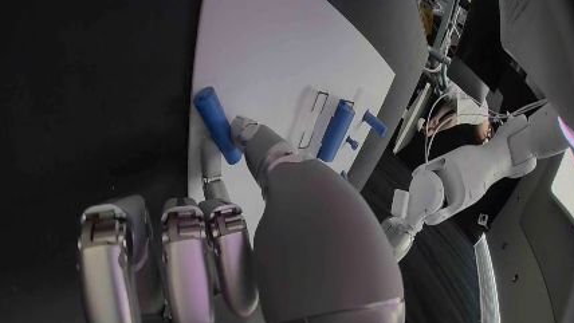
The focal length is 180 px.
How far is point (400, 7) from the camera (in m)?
0.187
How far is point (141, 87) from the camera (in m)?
0.083
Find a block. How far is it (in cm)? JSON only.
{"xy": [335, 132], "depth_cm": 19.2}
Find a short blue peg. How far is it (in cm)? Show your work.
Position in the image: (217, 122)
Edges: (200, 90), (237, 163)
Apparent span = √((237 − 200)² + (163 − 90)²) = 82 px
Real span ≈ 5.4 cm
Distance = focal length × real span / apparent span = 180 × 5.4 / 82 = 11.9 cm
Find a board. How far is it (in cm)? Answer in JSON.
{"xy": [295, 35], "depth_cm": 12.4}
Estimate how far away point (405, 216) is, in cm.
32.3
